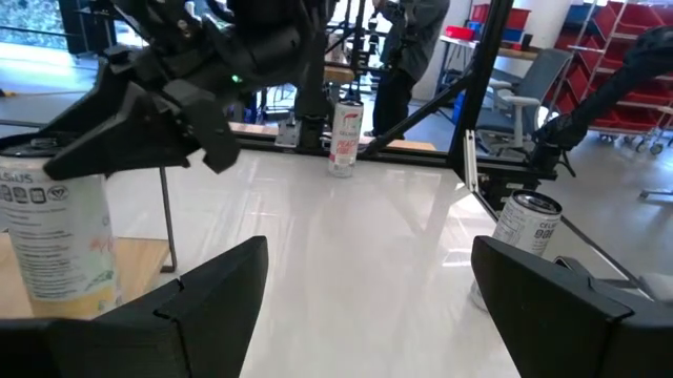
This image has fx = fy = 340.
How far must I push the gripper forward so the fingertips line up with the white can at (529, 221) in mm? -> 234 mm.
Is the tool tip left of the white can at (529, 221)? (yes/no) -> Yes.
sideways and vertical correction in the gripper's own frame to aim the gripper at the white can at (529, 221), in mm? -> 192 mm right / 97 mm down.
